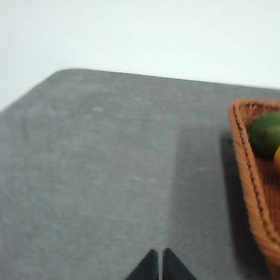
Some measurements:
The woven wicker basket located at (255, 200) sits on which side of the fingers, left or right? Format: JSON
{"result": "right"}

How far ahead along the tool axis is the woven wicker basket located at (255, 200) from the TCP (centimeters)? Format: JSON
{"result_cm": 12.8}

